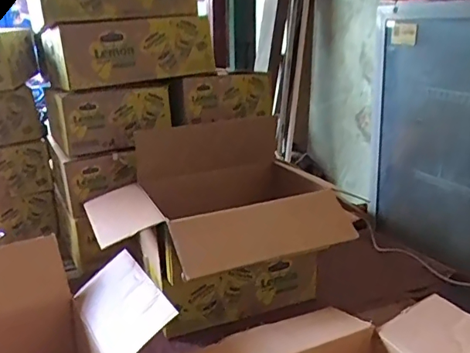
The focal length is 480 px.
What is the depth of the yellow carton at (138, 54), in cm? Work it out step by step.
Edge pixels: (45, 59), (212, 44)
Real span ≈ 38.0 cm
Span in the image = √((212 − 45)² + (59 − 44)²) = 168 px
Distance from the camera = focal length × real span / span in the image = 480 × 38.0 / 168 = 108.6 cm
